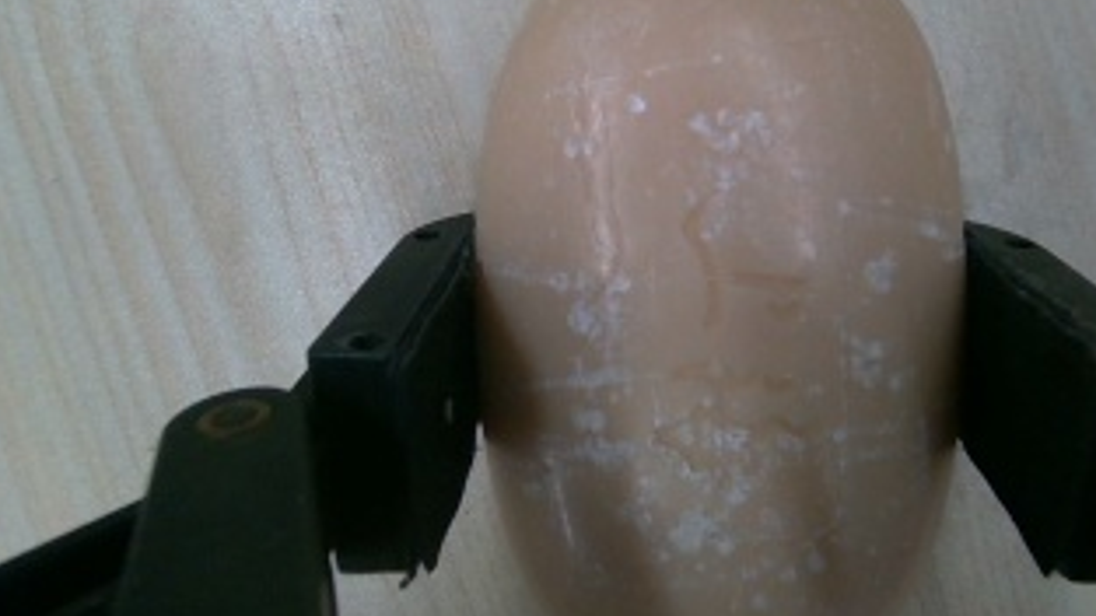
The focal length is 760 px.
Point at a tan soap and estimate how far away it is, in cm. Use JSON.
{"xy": [723, 194], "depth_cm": 7.1}
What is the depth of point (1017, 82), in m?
0.11
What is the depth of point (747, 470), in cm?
7.1
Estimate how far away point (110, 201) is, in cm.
10.5
